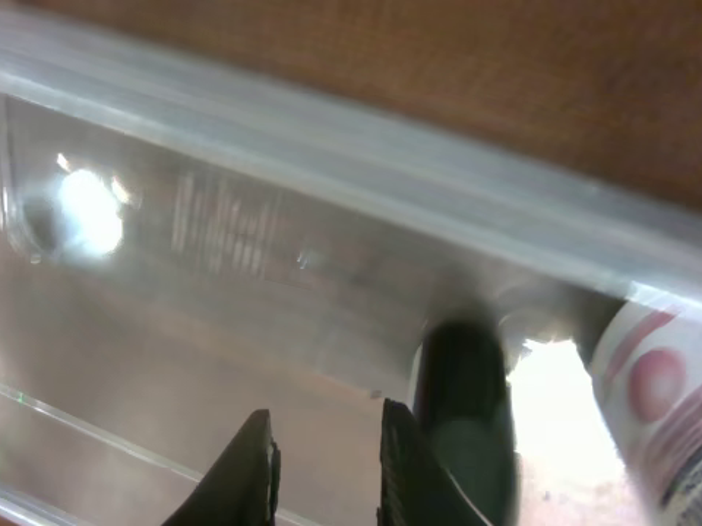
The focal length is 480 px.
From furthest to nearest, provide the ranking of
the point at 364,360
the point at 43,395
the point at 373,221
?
the point at 43,395 > the point at 364,360 > the point at 373,221

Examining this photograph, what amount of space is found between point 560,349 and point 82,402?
0.25 meters

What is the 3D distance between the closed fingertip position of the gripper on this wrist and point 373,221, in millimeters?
99

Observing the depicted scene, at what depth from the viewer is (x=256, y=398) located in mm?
228

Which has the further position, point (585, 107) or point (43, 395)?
point (43, 395)

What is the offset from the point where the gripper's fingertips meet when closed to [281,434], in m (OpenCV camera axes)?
(-0.026, 0.052, 0.141)

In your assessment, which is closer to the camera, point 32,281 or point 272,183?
point 272,183

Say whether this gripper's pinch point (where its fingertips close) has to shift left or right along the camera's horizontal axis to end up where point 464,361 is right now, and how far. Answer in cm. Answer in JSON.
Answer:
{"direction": "right", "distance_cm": 4.8}

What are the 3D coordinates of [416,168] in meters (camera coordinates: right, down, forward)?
(0.022, -0.033, 0.167)

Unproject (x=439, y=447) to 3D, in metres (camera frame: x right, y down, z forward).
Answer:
(0.024, 0.052, 0.135)

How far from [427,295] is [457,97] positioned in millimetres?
73

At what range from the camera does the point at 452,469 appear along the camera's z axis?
5.14 inches

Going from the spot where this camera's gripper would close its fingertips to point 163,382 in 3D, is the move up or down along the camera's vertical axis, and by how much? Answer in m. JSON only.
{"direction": "down", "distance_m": 0.027}

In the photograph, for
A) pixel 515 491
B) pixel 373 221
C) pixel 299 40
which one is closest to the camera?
pixel 515 491

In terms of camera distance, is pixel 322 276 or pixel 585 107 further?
pixel 322 276

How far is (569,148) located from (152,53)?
0.15 metres

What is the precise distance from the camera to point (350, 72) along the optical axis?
0.16m

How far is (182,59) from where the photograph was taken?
16.6cm

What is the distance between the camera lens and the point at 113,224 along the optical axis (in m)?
0.20

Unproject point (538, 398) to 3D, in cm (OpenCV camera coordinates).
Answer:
(7.4, 5.4, 19.6)

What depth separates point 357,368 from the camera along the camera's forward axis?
209mm

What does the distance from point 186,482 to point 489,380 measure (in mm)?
201

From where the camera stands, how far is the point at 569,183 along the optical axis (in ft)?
0.52

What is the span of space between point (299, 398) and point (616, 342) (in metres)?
0.13

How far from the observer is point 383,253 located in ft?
0.60

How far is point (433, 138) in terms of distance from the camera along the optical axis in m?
0.16

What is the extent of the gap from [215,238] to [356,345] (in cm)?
7.5
